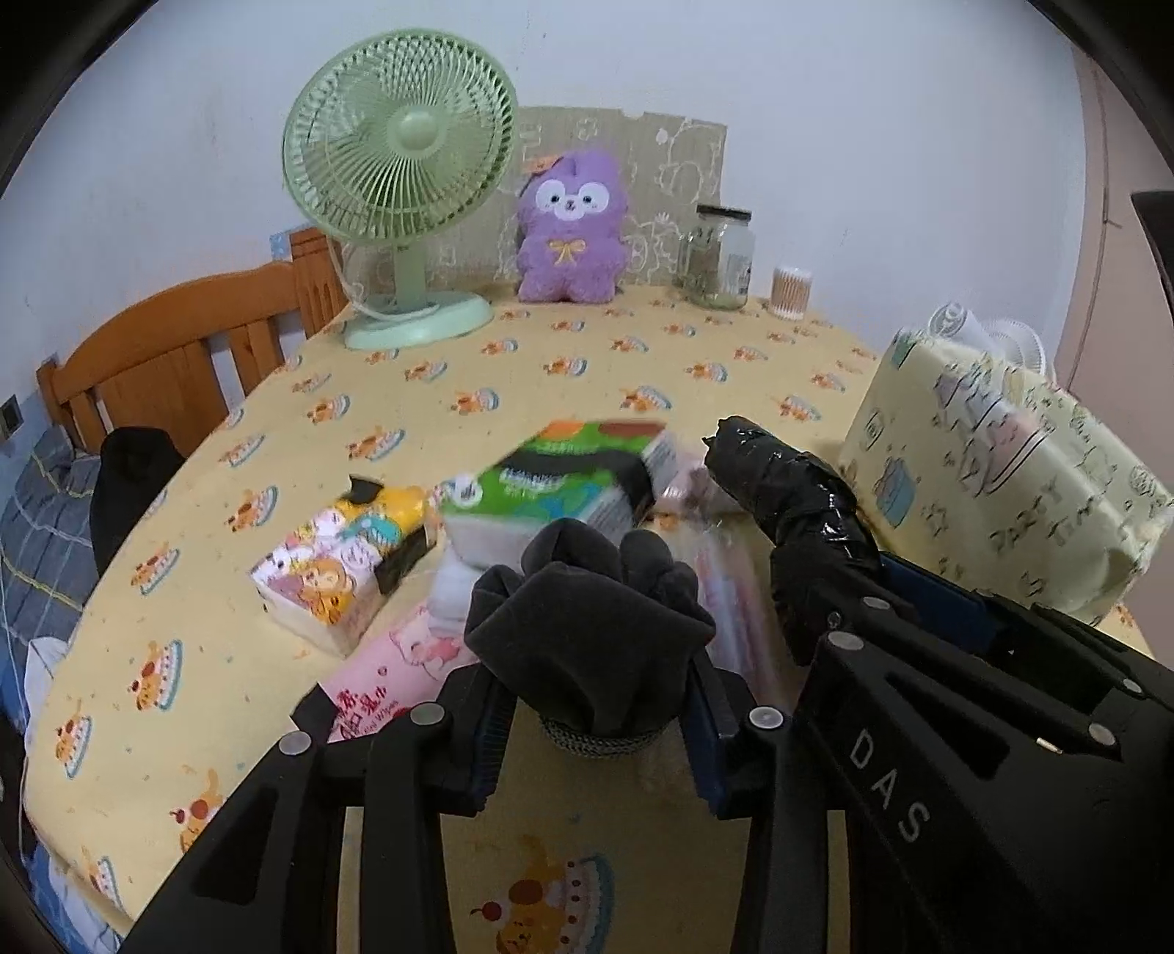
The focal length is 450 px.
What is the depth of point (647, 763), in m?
0.12
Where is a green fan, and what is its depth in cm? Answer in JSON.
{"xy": [401, 157], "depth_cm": 25.4}
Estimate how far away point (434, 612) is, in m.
0.14
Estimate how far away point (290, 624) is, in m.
0.15
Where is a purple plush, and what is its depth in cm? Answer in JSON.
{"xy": [572, 256], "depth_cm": 48.1}
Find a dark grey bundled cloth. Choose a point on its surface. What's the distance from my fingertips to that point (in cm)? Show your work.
Where the fingertips would meet: pixel (591, 631), depth ≈ 13.1 cm
Dark grey bundled cloth: pixel (593, 637), depth ≈ 8.7 cm
Ahead = object depth - fingertip depth = 8.7 - 13.1 = -4.4 cm
Right of the fingertips ≈ 0.0 cm
Down from the fingertips ≈ -1.0 cm
Total distance = √(ahead² + right² + down²) = √((-4.4)² + 0.0² + (-1.0)²) = 4.5 cm
